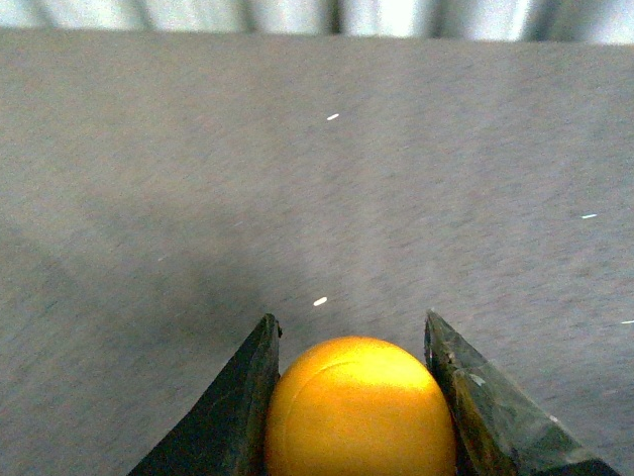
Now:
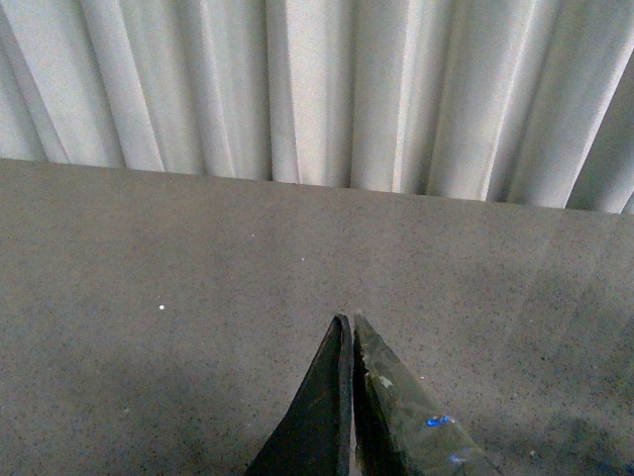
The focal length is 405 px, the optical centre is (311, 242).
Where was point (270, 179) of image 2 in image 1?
[336, 30]
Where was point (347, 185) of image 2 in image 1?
[442, 34]
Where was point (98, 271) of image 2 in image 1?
[150, 178]
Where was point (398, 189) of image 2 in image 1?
[517, 34]
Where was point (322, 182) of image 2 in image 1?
[409, 30]
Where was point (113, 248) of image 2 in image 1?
[161, 144]
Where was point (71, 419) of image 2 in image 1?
[164, 378]
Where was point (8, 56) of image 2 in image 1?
out of view
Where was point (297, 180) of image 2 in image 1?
[375, 30]
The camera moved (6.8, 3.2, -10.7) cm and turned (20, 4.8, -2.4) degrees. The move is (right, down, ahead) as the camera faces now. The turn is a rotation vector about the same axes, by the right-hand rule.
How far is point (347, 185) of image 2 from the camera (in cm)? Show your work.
Match in image 1: (442, 34)
Lens distortion: small
With the camera's turn undone = (442, 34) rotated by (-20, -4.8, 2.4) degrees = (399, 198)
Parallax in x = 399 - 347 = 52 px
Pixels from centre = 399 - 311 = 88 px
Depth = (focal length · move right - pixels from centre · move ahead) / parallax = (405 · 6.8 - 88 · (-10.7)) / 52 = (2754 - (-941.6)) / 52 = 3695.6 / 52 = 71.1 cm
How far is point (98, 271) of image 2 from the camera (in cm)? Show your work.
Match in image 1: (150, 178)
Lens distortion: small
With the camera's turn undone = (150, 178) rotated by (-20, -4.8, 2.4) degrees = (108, 313)
Parallax in y = 313 - 271 = 42 px
Pixels from centre = 313 - 242 = 71 px
Depth = (focal length · move down - pixels from centre · move ahead) / parallax = (405 · 3.2 - 71 · (-10.7)) / 42 = (1296 - (-759.7)) / 42 = 2055.7 / 42 = 48.9 cm
